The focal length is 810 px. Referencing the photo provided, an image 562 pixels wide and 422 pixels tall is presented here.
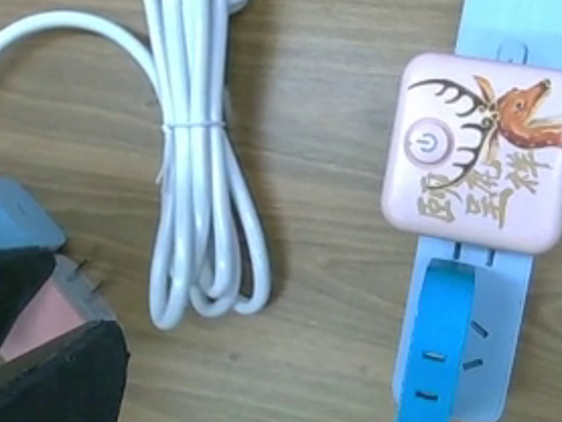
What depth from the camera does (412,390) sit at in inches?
9.71

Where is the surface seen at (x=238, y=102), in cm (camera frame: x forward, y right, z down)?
(35.7, -1.8, -4.7)

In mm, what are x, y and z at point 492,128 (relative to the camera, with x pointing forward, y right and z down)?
(236, 64, -25)

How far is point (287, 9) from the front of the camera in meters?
0.349

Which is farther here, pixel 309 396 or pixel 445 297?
pixel 309 396

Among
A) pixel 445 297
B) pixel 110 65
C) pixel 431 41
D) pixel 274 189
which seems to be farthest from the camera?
pixel 110 65

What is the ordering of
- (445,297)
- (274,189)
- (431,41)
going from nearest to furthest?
(445,297)
(431,41)
(274,189)

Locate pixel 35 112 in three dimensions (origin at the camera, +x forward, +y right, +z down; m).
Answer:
(0.392, -0.113, -0.046)

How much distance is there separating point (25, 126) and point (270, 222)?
12.9cm

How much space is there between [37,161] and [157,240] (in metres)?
0.082

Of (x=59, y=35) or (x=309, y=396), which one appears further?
(x=59, y=35)

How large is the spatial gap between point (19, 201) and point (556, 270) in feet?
0.787

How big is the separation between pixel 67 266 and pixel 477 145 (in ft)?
0.697

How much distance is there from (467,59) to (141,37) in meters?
0.179

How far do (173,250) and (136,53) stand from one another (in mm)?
86

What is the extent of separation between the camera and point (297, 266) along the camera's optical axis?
34.9 cm

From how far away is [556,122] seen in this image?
231 millimetres

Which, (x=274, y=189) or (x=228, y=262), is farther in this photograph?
(x=274, y=189)

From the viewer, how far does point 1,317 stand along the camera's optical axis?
0.327 metres

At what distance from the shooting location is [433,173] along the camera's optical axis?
242 mm

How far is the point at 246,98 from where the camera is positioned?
0.356 meters

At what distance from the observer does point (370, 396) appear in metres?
0.339

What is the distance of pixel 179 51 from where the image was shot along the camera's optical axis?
327 millimetres
